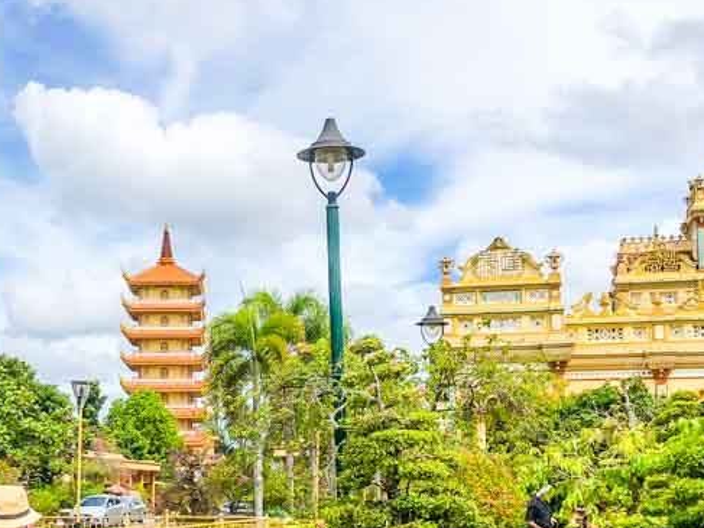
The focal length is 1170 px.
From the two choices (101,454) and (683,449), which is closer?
(683,449)

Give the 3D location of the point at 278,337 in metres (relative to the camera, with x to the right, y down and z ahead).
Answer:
(-2.26, 2.27, 35.67)

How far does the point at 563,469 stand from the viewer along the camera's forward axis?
40.3ft

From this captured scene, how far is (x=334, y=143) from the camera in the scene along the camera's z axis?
11.0 meters

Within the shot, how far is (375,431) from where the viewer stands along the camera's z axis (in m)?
9.08

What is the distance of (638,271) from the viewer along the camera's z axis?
7039cm

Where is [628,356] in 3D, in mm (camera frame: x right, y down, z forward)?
(13584, 4662, 59247)

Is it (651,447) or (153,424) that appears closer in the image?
(651,447)

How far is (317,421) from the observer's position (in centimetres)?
1692

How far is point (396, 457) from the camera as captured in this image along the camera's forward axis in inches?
350

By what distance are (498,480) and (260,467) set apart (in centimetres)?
1649

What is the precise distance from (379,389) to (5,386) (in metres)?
47.6

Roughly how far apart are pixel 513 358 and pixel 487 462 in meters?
20.8

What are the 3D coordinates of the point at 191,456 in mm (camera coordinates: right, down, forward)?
(-6285, 7547, 45063)

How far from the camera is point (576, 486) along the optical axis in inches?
415

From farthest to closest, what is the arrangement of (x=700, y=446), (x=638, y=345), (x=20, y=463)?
(x=638, y=345) > (x=20, y=463) > (x=700, y=446)

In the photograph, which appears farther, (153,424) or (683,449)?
(153,424)

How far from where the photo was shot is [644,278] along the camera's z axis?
6942cm

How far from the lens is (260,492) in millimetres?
32390

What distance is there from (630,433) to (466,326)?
48.5 meters

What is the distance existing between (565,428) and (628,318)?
99.0 ft

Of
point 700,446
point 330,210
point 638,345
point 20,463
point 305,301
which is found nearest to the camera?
point 700,446

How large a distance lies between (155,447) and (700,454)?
55985mm
